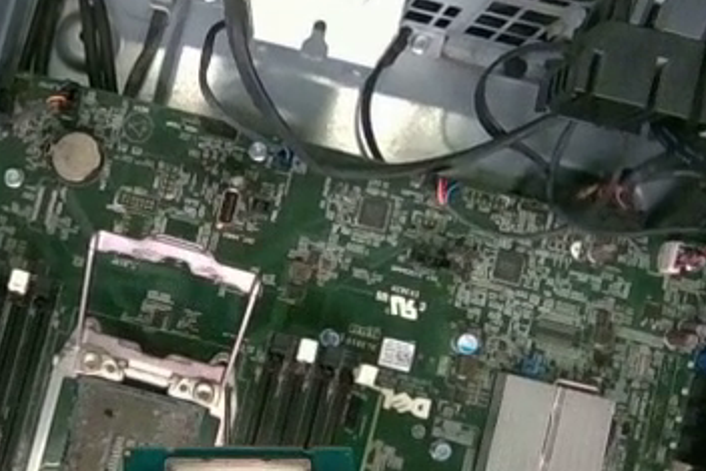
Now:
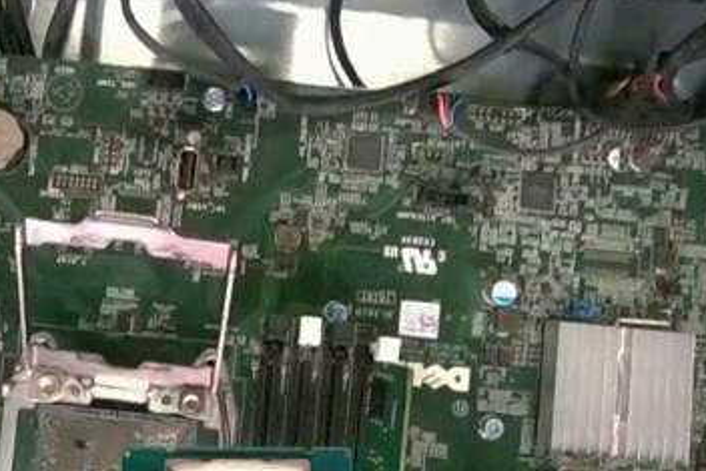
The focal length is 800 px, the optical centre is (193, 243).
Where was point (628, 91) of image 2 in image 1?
[595, 196]
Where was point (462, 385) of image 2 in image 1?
[422, 413]
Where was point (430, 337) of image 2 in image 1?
[402, 370]
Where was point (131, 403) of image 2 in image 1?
[154, 386]
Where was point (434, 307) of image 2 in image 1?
[410, 347]
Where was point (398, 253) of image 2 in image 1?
[387, 298]
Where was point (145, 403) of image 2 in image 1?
[166, 388]
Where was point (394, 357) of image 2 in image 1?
[370, 382]
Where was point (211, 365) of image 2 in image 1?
[224, 366]
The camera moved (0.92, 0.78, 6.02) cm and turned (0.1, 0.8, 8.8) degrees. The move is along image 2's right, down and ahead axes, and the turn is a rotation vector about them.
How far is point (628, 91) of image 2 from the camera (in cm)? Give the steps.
Same point in image 1: (595, 196)
Lens distortion: small
Corrected for the turn = (595, 196) rotated by (-0.1, -0.8, -8.8) degrees = (569, 138)
Parallax in x = 569 − 628 = -59 px
Pixels from centre = 569 − 193 = 376 px
Depth = (focal length × move right − pixels from centre × move ahead) / parallax = (800 × 0.92 − 376 × 6.02) / (-59) = (736 − 2263.52) / (-59) = -1527.52 / (-59) = 25.9 cm
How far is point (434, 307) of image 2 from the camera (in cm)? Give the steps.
Same point in image 1: (410, 347)
Lens distortion: small
Corrected for the turn = (410, 347) rotated by (-0.1, -0.8, -8.8) degrees = (412, 315)
Parallax in x = 412 − 434 = -22 px
Pixels from centre = 412 − 193 = 219 px
Depth = (focal length × move right − pixels from centre × move ahead) / parallax = (800 × 0.92 − 219 × 6.02) / (-22) = (736 − 1318.38) / (-22) = -582.38 / (-22) = 26.5 cm
